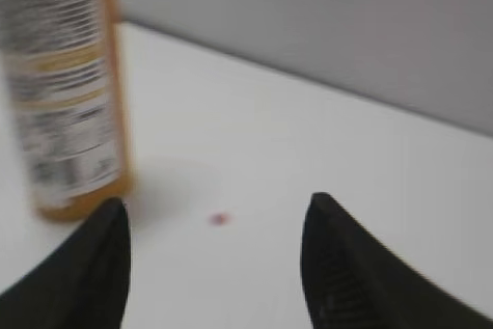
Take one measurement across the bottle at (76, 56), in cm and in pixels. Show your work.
Real span ≈ 4.8 cm
Opposite edges: (3, 64), (117, 53)
Span in the image = √((117 − 3)² + (64 − 53)²) = 115 px
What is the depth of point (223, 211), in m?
0.236
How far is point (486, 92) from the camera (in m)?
0.261
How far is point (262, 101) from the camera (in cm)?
32.2
